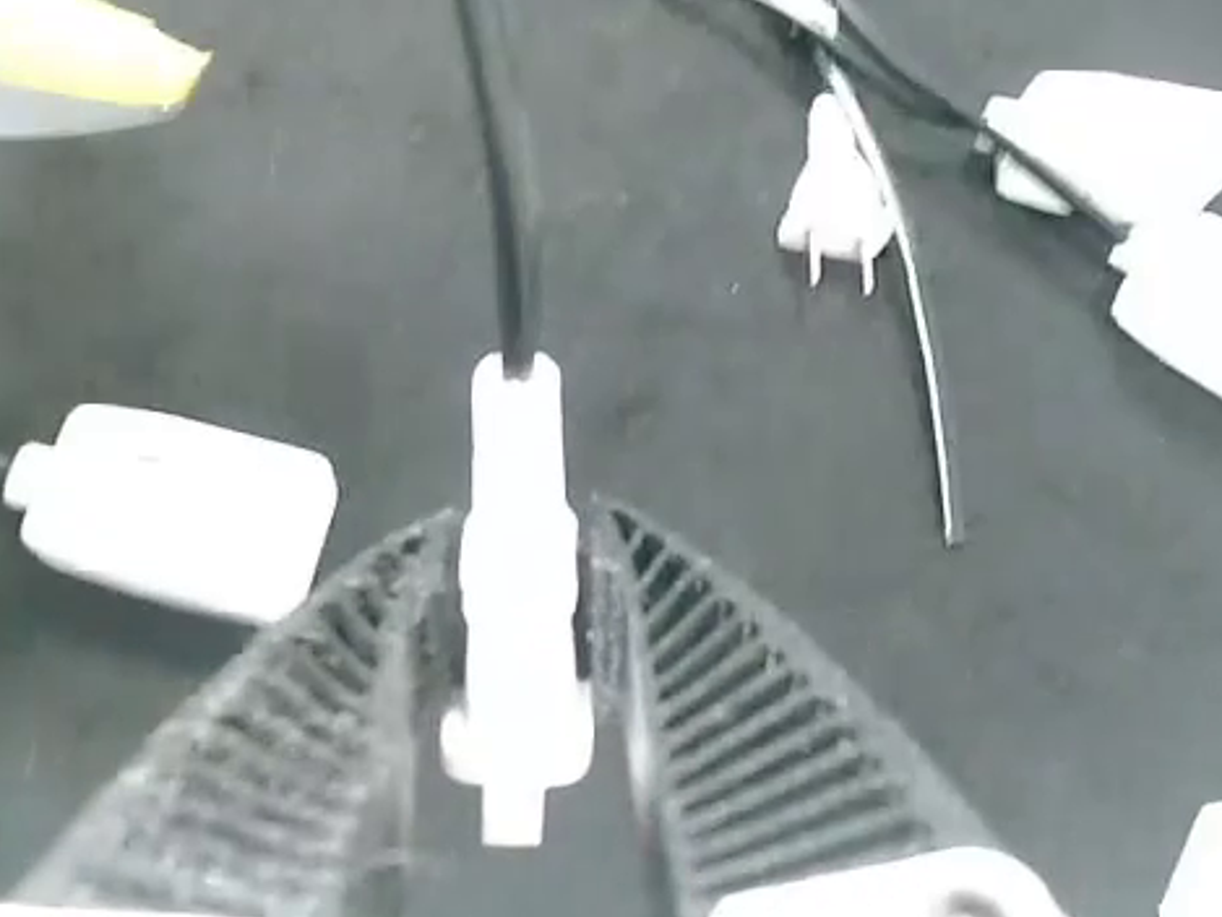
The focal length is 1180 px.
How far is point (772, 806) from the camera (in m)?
0.089
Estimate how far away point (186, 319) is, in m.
0.248
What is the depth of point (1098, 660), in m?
0.254
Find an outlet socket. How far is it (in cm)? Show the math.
Position in the image: (178, 517)
Opposite edges: (11, 469), (321, 549)
Size in the image = √((321 − 11)² + (549 − 469)²) = 320 px
True size ≈ 6.2 cm
Depth = focal length × true size / size in the image = 1180 × 6.2 / 320 = 22.9 cm
